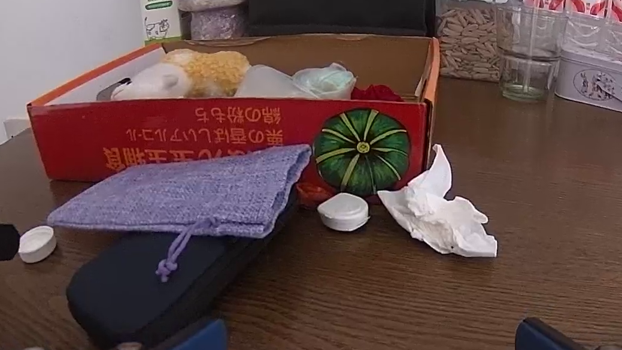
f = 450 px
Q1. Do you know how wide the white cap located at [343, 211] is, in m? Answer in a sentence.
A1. For the white cap located at [343, 211], the width is 0.028 m.

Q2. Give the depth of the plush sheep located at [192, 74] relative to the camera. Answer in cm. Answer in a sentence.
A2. Seen from the camera, the plush sheep located at [192, 74] lies at a depth of 36.5 cm.

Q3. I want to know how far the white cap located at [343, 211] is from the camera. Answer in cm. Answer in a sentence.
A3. The distance between the lens and the white cap located at [343, 211] is 25.4 cm.

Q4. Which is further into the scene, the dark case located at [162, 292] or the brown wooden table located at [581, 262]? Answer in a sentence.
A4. From the camera's viewpoint, the farther of the dark case located at [162, 292] and the brown wooden table located at [581, 262] is the brown wooden table.

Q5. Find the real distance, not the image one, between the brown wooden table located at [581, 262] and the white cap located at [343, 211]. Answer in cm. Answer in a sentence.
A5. In the real scene, the brown wooden table located at [581, 262] and the white cap located at [343, 211] are separated by 14.1 cm, point to point.

